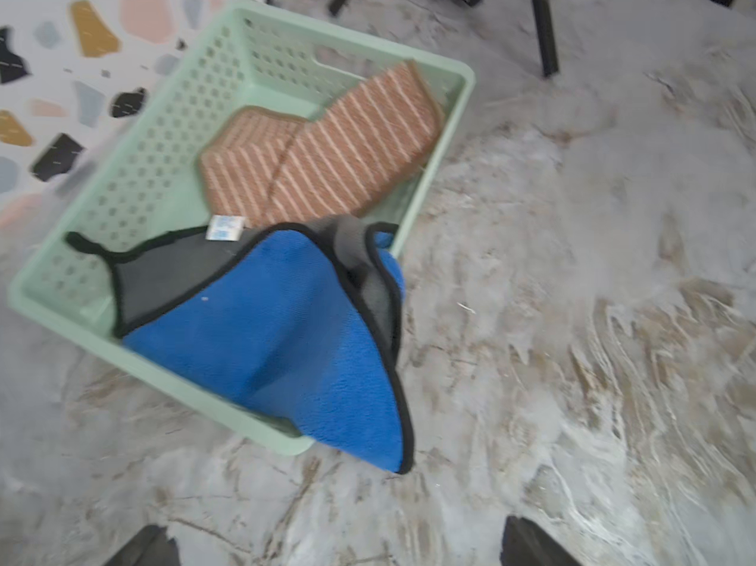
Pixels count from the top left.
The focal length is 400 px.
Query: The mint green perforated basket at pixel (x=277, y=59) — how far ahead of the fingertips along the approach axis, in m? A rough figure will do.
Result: 0.42
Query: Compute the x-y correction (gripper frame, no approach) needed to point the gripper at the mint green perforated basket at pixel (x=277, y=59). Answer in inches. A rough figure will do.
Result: 3 to the left and 5 up
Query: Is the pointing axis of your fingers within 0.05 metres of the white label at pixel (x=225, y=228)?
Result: Nope.
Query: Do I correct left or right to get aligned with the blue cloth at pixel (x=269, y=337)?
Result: left
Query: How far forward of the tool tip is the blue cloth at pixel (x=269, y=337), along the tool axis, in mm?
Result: 242
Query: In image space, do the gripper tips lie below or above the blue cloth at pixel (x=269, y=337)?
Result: Below.
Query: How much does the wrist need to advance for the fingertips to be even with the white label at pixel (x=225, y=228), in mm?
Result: 301
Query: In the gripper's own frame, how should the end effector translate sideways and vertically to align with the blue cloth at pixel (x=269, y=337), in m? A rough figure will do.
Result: 0.06 to the left and 0.09 down
